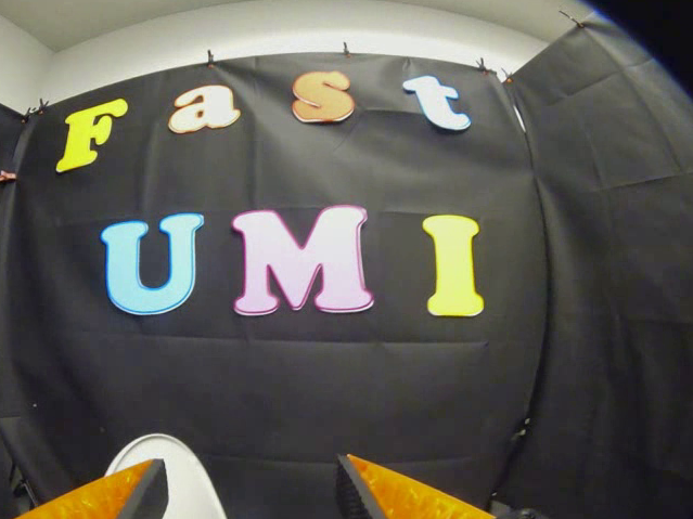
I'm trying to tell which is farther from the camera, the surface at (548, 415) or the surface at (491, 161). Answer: The surface at (491, 161), it's more distant.
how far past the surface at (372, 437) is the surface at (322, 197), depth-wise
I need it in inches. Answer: by 5.8 inches
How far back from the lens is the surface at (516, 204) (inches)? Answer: Estimated at 39.4 inches.
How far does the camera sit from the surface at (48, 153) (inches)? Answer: That's 37.2 inches.
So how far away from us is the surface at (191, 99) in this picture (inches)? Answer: Around 40.3 inches.
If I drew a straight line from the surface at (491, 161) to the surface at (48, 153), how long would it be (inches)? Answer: Approximately 61.0 inches.
